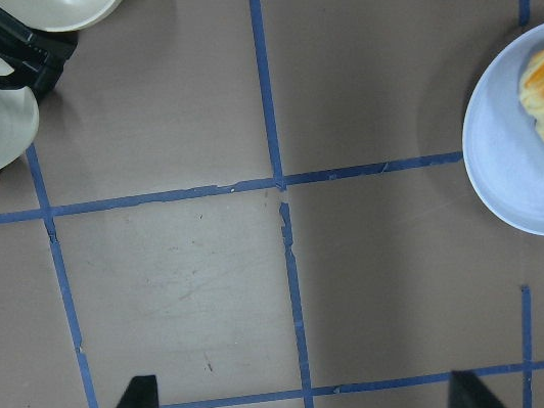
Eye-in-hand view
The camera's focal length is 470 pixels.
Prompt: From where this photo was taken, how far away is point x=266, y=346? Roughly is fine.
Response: Its depth is about 51 cm.

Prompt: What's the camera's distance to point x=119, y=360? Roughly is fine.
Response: About 51 cm from the camera.

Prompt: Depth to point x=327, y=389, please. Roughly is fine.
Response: That's 52 cm.

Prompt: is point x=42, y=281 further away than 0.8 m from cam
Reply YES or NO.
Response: NO

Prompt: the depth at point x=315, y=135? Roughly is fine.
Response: Close to 46 cm.

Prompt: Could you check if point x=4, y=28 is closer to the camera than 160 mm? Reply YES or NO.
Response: NO

